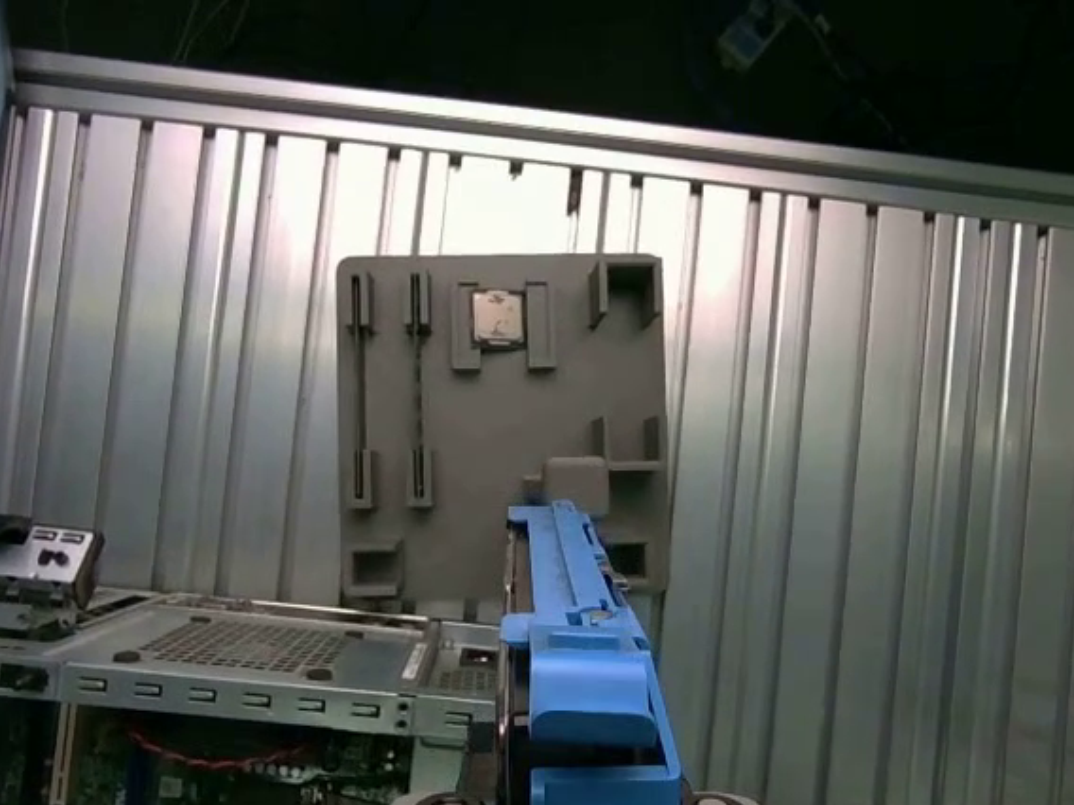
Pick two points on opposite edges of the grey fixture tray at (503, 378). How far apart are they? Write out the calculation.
Actual size ≈ 19.9 cm
Opposite edges: (342, 430), (665, 424)
Apparent size = √((665 - 342)² + (430 - 424)²) = 323 px
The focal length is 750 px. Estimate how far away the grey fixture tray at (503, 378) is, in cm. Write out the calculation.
Distance from the camera = focal length · actual size / apparent size = 750 · 19.9 / 323 = 46.2 cm
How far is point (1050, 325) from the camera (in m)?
0.50
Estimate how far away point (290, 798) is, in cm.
45.0
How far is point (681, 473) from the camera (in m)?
0.49
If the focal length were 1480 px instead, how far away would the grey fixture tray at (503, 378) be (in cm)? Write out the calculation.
Distance from the camera = focal length · actual size / apparent size = 1480 · 19.9 / 323 = 91.2 cm
